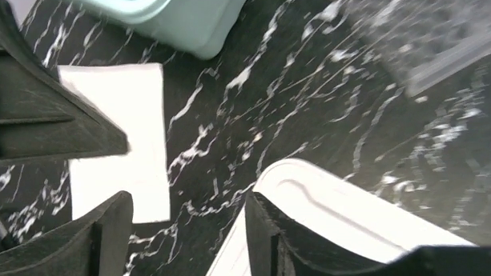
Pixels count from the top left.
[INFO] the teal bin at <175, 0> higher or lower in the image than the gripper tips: higher
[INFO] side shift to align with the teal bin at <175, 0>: left by 1.3 centimeters
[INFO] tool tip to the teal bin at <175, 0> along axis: 18.7 centimeters
